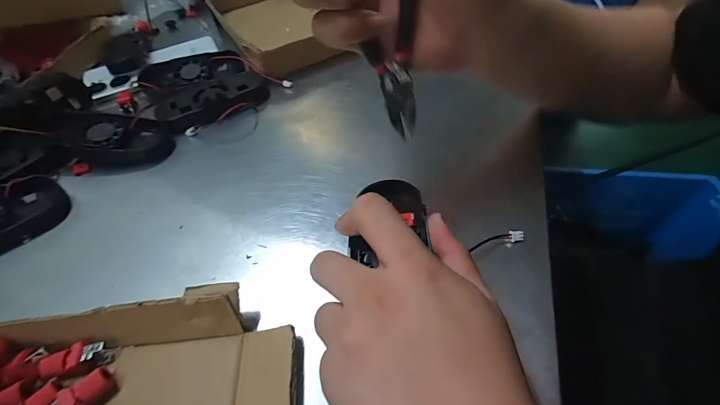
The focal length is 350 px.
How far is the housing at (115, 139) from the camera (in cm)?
33.6
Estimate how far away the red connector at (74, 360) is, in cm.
20.9
